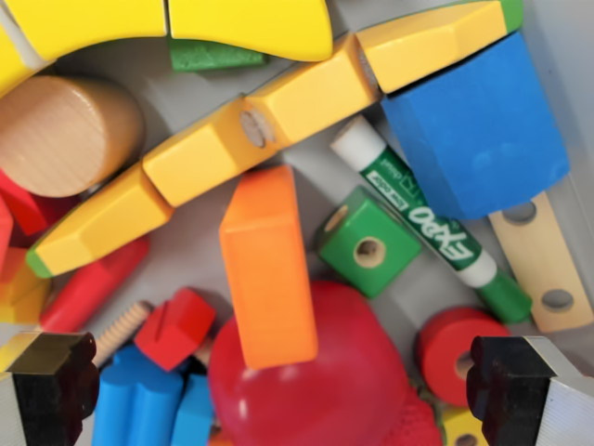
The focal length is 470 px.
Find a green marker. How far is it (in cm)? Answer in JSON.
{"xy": [357, 144], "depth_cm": 19.3}
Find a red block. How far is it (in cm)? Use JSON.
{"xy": [174, 330], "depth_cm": 19.9}
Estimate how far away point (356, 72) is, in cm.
15.9
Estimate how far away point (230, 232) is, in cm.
12.7
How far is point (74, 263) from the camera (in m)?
0.165
